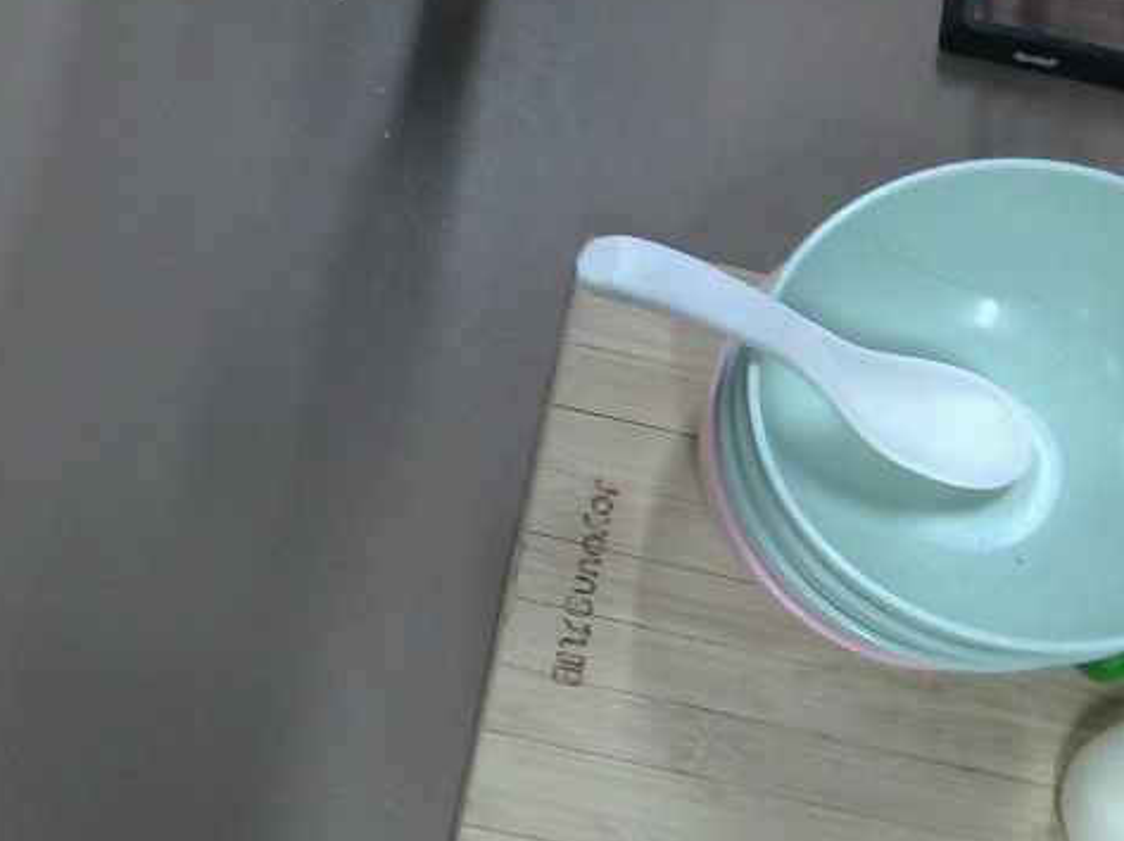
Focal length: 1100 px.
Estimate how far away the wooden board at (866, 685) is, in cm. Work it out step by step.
Actual size ≈ 20.4 cm
Endpoints: (505, 609), (1088, 733)
Apparent size = √((1088 - 505)² + (733 - 609)²) = 596 px
Distance = focal length × actual size / apparent size = 1100 × 20.4 / 596 = 37.7 cm
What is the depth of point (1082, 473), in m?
0.314
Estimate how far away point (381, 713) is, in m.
0.372
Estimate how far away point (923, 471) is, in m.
0.310
